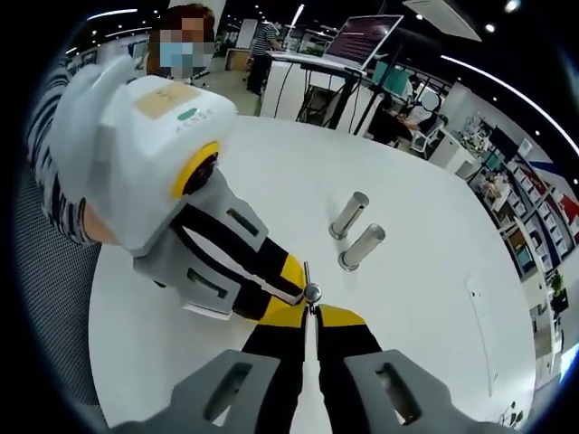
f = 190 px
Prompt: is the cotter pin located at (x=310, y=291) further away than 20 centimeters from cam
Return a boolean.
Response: false

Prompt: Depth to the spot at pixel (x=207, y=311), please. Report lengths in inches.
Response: 3.6 inches

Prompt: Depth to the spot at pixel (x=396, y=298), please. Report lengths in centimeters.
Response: 20.4 centimeters

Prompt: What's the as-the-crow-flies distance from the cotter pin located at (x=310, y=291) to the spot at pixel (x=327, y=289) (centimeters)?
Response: 7.8 centimeters

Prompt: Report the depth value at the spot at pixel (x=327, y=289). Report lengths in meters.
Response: 0.192 meters

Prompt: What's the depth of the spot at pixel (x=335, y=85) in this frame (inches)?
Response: 59.5 inches

